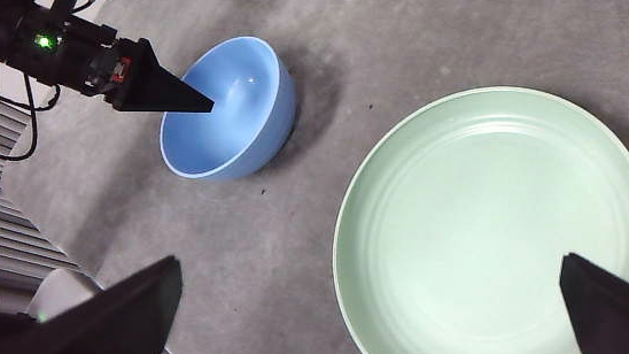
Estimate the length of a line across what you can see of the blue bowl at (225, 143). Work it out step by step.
Physical span ≈ 12.7 cm
Edges: (199, 177), (267, 44)
Apparent span = √((267 - 199)² + (177 - 44)²) = 149 px
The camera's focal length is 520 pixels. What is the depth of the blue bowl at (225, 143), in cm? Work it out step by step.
Depth = focal length · physical span / apparent span = 520 · 12.7 / 149 = 44.3 cm
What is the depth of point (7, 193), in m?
0.68
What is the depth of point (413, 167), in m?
0.38
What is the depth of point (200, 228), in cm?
47.3
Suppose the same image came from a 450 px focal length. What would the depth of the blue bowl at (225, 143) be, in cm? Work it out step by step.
Depth = focal length · physical span / apparent span = 450 · 12.7 / 149 = 38.4 cm
